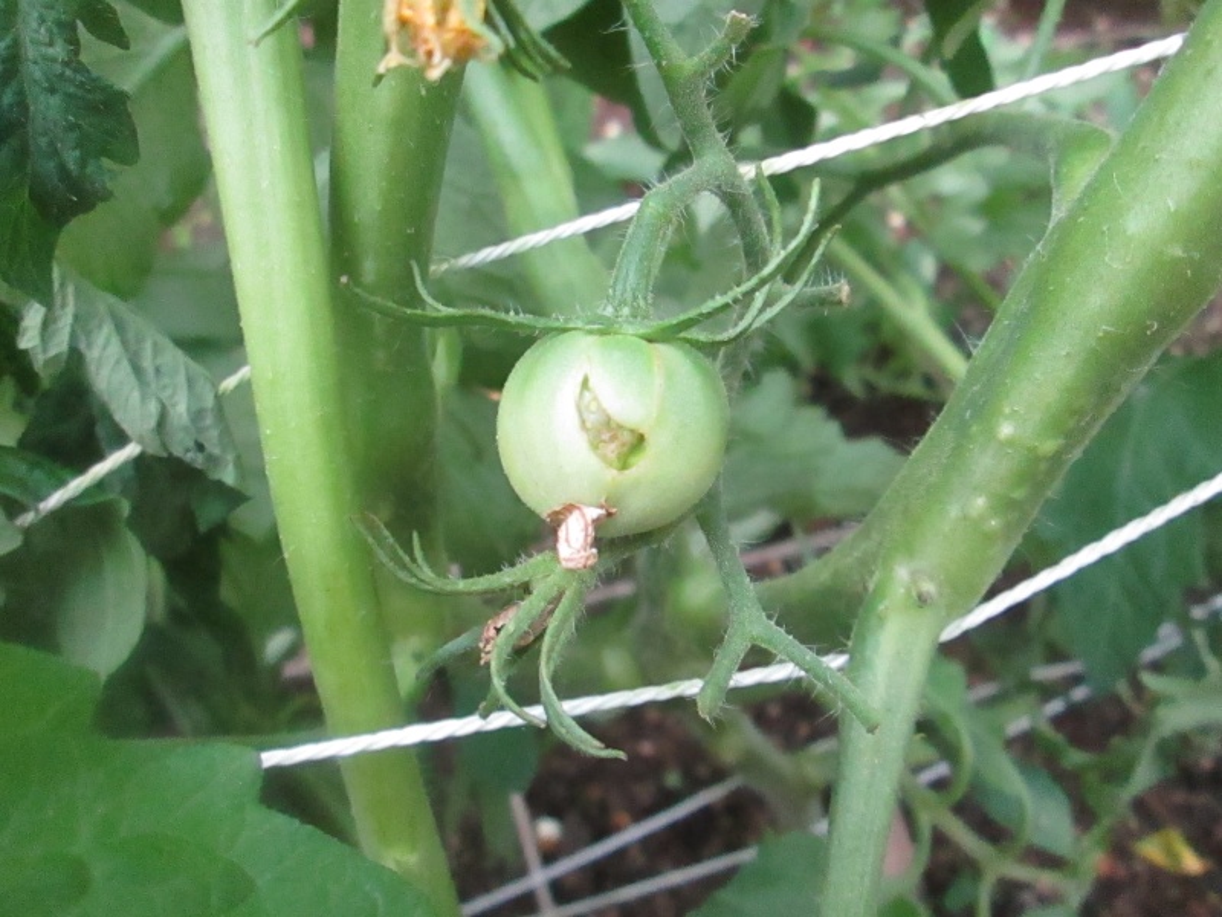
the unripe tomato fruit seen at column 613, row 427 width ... 30 mm.
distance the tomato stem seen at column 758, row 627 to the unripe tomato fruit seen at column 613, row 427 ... 46 mm.
